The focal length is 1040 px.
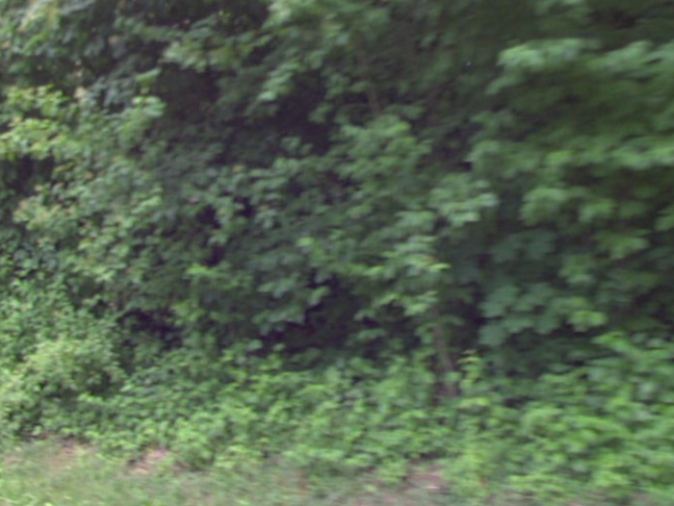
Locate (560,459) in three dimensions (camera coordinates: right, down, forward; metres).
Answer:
(1.14, 1.05, 5.54)

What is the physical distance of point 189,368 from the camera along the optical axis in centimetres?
716

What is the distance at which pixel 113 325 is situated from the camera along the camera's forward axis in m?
7.90

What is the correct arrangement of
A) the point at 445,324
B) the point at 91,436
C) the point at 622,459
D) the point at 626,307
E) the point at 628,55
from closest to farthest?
the point at 628,55 → the point at 622,459 → the point at 626,307 → the point at 445,324 → the point at 91,436

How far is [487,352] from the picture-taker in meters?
6.63

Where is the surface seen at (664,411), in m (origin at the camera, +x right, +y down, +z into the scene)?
(1.60, 0.77, 5.38)

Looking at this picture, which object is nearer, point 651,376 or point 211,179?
point 651,376

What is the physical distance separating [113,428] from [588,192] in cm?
361

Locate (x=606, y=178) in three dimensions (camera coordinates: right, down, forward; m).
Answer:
(1.35, -0.36, 5.54)

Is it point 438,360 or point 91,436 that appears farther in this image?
point 91,436

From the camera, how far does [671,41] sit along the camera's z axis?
523cm

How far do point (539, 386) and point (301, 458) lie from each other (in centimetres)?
142

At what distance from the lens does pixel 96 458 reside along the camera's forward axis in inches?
268

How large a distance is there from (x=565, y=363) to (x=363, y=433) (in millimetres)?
1181

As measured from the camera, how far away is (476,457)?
19.1ft

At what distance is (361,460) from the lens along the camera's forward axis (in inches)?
239

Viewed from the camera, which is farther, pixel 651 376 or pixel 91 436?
pixel 91 436

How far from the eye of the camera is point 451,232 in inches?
223

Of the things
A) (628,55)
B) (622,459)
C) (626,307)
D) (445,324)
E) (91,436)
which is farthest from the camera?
(91,436)

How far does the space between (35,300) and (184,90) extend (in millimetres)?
2132

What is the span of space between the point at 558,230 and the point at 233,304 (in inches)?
87.1

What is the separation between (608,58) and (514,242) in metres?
1.18

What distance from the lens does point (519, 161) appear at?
658cm
